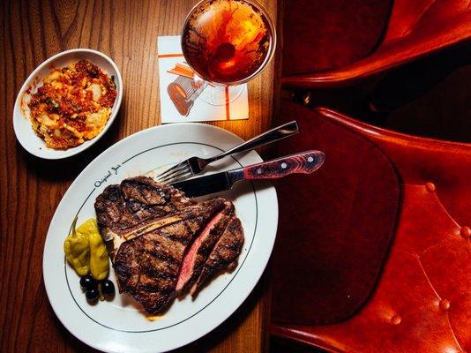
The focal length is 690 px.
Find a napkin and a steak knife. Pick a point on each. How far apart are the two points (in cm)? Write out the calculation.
Napkin: at (193, 90), depth ~ 95.3 cm
Steak knife: at (252, 174), depth ~ 91.6 cm
Gap across the image ~ 14.0 cm
Depth gap = 95.3 - 91.6 = 3.7 cm
Distance = sqrt(gap across the image**2 + depth gap**2) = sqrt(14.0**2 + 3.7**2) = 14.5 cm
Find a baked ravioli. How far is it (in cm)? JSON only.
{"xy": [72, 105], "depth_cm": 94.0}
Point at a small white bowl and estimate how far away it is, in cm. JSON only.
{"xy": [37, 82], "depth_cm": 94.2}
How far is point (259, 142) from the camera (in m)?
0.920
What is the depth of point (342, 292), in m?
1.058
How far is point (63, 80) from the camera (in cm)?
94.2
